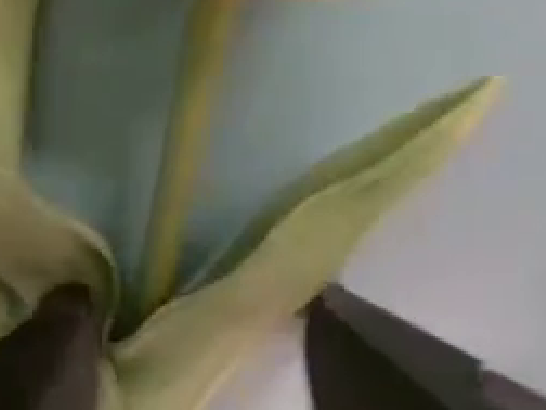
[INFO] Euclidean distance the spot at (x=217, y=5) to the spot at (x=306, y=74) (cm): 1.5
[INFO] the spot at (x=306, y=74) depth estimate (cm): 9.5
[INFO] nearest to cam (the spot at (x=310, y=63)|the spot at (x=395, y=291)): spot at (x=310, y=63)
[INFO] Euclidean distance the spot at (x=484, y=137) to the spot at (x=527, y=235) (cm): 1.8
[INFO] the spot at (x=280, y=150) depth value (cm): 10.0
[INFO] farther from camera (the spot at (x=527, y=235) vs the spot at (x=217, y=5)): spot at (x=527, y=235)
